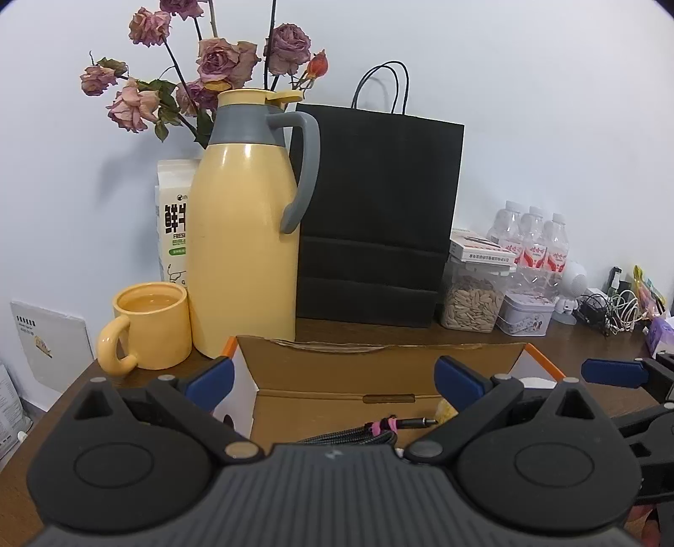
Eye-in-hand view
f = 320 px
### Judging by depth only, is the seed jar at pixel [471, 303] nearer to the viewer than the yellow thermos jug at pixel [244, 235]? (yes/no)
no

### Find the distance between the open cardboard box at pixel [337, 370] and the camera.
304 mm

### What's the straight distance from the point at [231, 345] over to the open cardboard box at pixel [337, 370]?
106 mm

### Please compute the straight-line distance between the point at [512, 126] and the black paper bag at pixel [374, 210].
360 mm

### Could you figure out which of the yellow mug at pixel [152, 328] and the milk carton at pixel [175, 219] is farther away?
the milk carton

### Tell me how far into the scene the tin at pixel [526, 316] sits, measured from the camera.
477 mm

